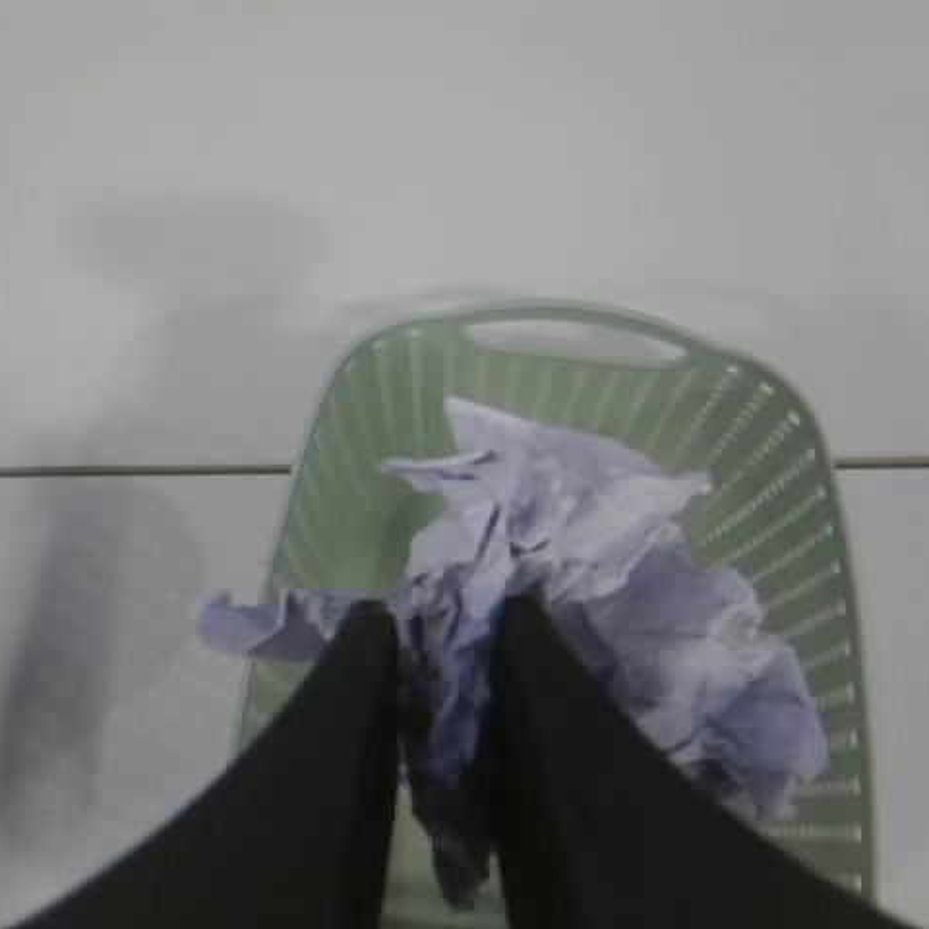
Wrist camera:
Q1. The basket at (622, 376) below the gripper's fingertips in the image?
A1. no

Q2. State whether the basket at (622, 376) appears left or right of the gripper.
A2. right

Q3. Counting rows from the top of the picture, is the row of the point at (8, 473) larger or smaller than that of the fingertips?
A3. smaller

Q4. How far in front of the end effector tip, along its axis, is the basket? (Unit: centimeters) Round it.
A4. 18 centimetres

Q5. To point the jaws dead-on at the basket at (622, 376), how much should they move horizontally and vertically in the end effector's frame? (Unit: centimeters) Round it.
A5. right: 6 centimetres and down: 4 centimetres

